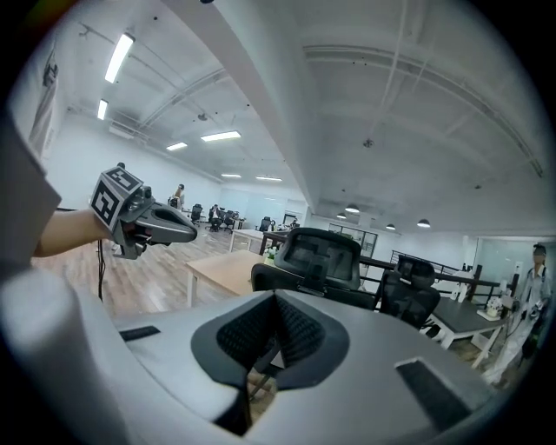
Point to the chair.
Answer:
(322, 255)

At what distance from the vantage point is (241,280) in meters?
0.809

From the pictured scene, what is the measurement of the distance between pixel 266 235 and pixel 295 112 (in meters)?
1.552

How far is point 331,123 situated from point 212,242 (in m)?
4.468

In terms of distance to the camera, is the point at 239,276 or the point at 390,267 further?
the point at 390,267

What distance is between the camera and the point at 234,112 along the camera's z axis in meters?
2.552

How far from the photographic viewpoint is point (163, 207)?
0.704ft

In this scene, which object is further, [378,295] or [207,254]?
[207,254]

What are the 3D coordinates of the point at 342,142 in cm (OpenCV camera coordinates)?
(152.3, -186.0, 262.0)

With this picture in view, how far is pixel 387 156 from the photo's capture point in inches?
96.02

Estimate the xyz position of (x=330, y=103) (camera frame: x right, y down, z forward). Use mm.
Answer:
(915, -2041, 1730)

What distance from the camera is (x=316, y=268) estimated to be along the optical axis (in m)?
0.413

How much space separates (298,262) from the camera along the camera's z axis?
52.3cm

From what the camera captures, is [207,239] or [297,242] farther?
[207,239]

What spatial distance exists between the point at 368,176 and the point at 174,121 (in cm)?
642.5

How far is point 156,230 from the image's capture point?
15.5cm

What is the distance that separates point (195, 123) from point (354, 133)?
14.311 ft

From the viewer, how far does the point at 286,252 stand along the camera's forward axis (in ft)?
1.770
